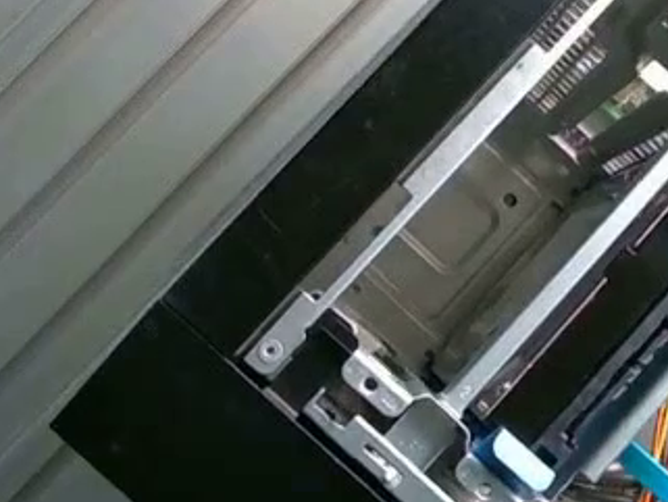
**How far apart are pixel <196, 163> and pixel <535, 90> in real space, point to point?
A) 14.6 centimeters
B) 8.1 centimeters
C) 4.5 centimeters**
A)

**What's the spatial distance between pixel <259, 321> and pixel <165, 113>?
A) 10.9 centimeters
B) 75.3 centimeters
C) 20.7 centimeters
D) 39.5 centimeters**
C)

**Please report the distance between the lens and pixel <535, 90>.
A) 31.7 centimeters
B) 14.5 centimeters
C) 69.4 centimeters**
A)

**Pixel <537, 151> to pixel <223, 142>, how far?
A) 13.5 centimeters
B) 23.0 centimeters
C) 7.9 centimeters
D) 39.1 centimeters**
A)

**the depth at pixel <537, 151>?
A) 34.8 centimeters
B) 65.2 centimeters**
A)

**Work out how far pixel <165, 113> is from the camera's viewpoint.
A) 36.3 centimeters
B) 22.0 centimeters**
A)

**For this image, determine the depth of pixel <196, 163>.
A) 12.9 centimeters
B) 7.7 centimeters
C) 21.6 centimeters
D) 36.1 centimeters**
D)

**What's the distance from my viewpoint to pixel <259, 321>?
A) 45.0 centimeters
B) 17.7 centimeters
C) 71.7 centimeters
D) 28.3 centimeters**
B)

